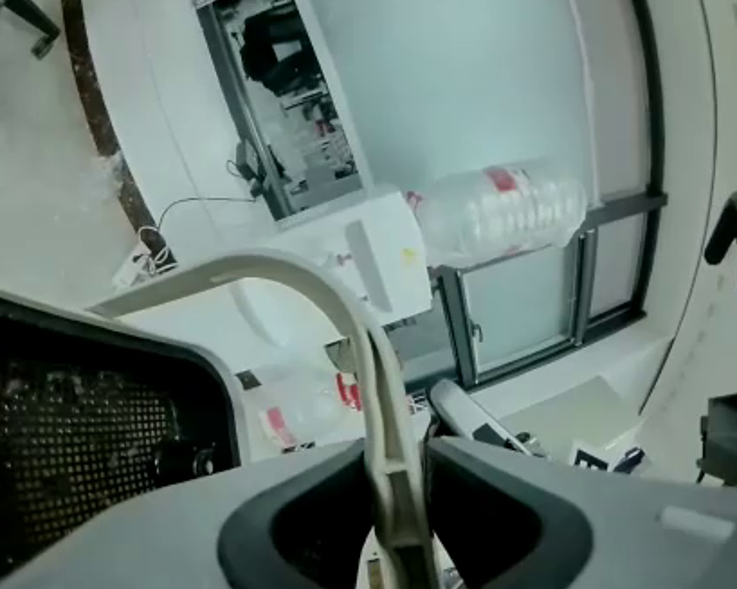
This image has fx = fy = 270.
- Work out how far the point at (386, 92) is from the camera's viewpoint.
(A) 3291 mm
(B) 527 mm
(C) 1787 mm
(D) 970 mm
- (D) 970 mm
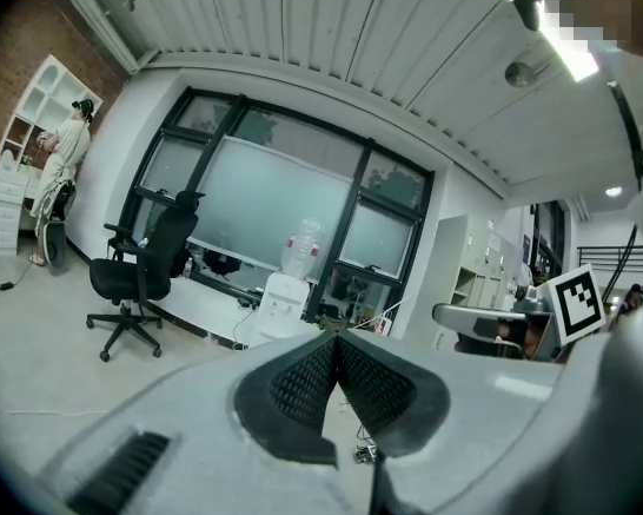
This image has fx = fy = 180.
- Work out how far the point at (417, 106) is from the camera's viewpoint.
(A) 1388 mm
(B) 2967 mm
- (A) 1388 mm
